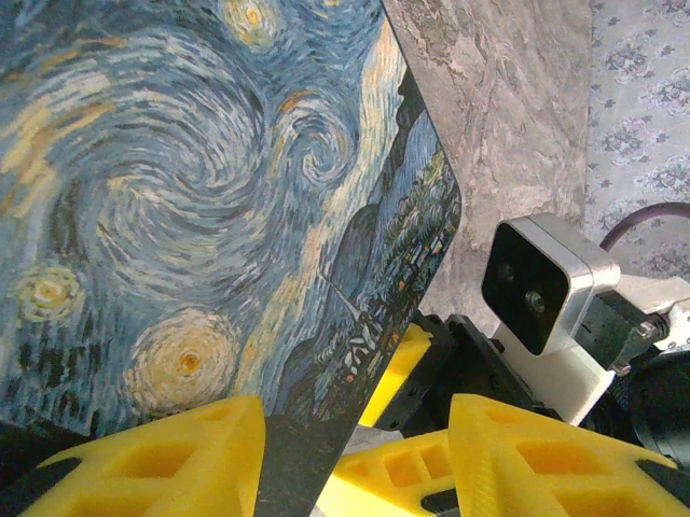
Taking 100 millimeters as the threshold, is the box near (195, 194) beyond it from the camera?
no
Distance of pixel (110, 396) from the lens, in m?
The camera is 0.076 meters from pixel (110, 396).
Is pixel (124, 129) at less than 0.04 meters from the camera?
no
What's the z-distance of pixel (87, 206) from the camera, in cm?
Somewhere near 7.2 centimeters.
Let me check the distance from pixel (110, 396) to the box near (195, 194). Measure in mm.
Around 41 millimeters, point to point.
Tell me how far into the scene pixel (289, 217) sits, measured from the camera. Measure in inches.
4.1 inches.
